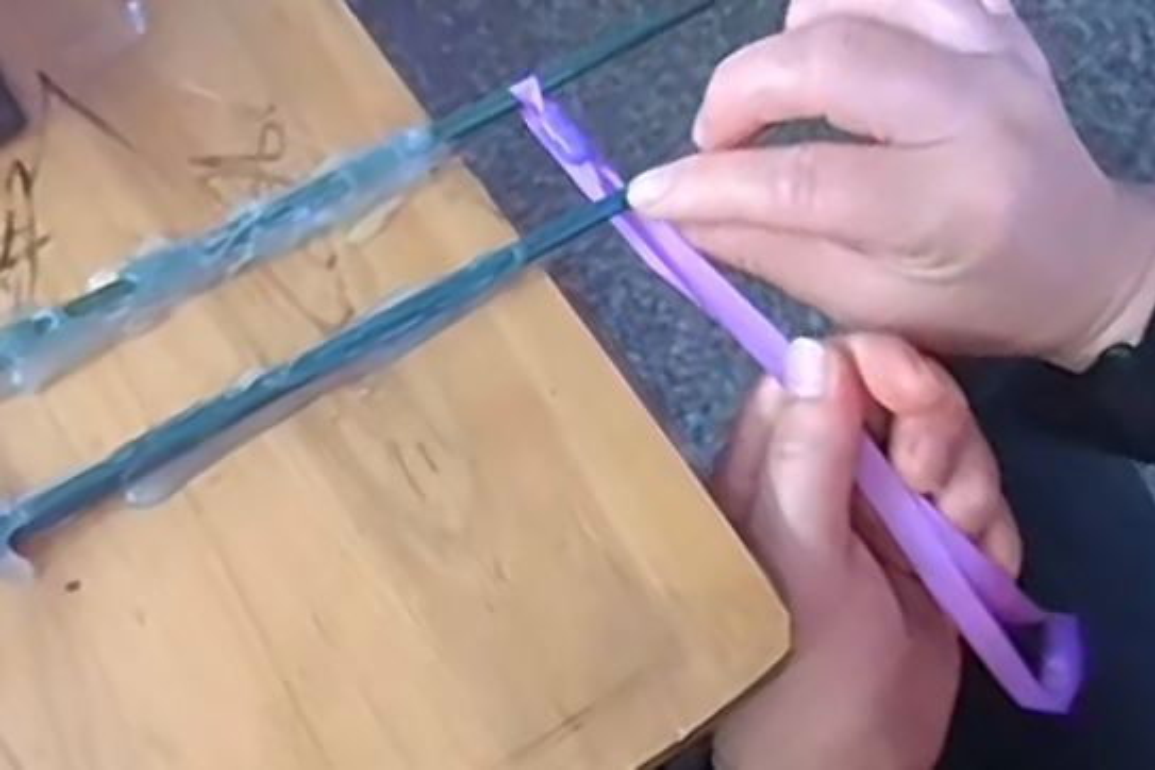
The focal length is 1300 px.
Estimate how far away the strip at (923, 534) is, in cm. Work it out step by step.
Edges: (530, 75), (1070, 702)
True span ~ 22.0 cm
Apparent span = sqrt((1070 - 530)**2 + (702 - 75)**2) = 827 px
Depth = focal length * true span / apparent span = 1300 * 22.0 / 827 = 34.6 cm
